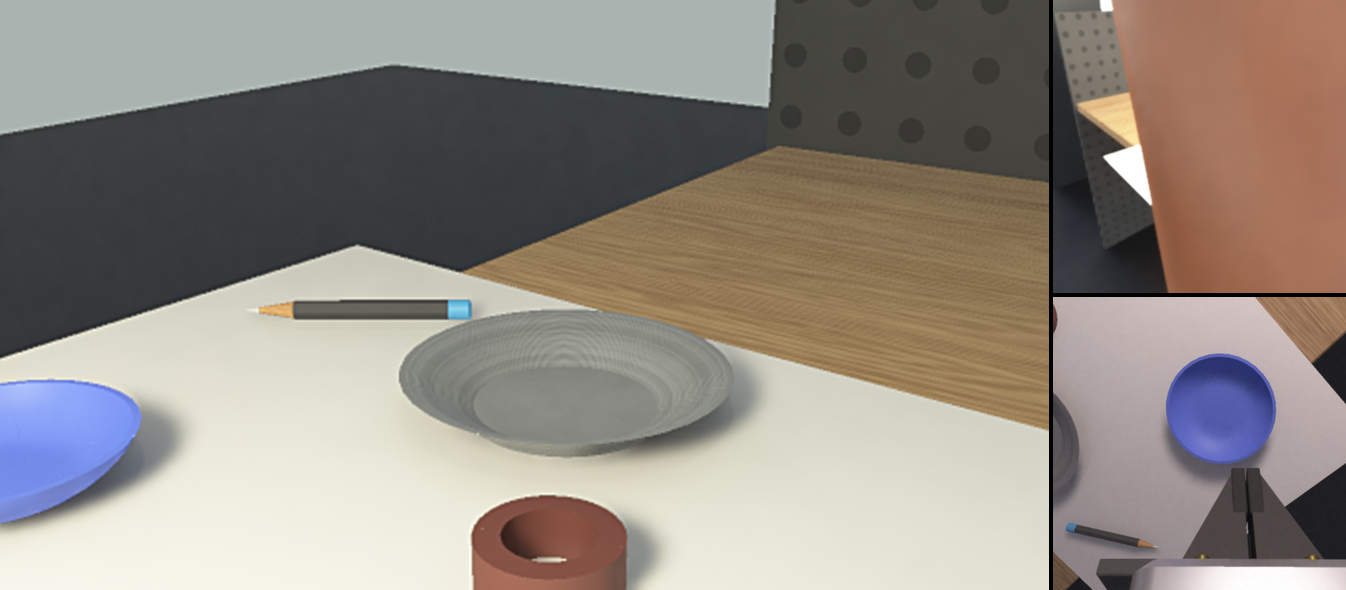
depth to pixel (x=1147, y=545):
37.1 cm
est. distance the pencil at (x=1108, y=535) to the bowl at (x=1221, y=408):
21.3 cm
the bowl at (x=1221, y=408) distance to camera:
31.0 cm
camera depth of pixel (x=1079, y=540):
40.0 cm
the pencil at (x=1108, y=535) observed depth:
37.7 cm
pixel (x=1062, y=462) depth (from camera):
36.1 cm
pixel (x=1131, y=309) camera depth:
30.6 cm
